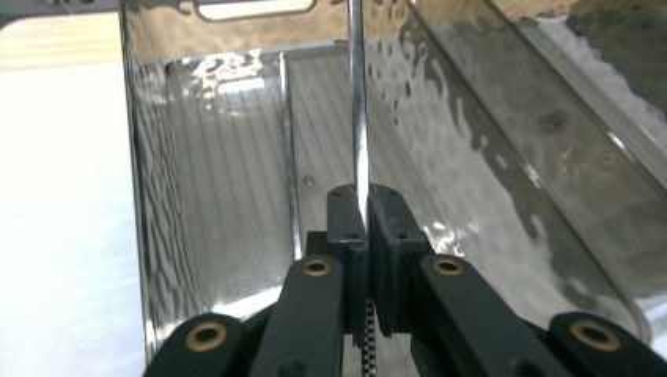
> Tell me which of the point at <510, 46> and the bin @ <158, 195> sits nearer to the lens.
bin @ <158, 195>
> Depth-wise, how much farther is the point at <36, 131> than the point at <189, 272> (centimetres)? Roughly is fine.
4
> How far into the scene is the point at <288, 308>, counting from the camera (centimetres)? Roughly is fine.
6
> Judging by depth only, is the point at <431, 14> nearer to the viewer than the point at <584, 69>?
Yes
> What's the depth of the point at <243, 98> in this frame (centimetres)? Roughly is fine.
24
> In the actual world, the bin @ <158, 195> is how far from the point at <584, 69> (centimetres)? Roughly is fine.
36
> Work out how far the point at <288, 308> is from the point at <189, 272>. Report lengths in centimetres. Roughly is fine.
13
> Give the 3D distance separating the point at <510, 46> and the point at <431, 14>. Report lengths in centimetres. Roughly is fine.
9
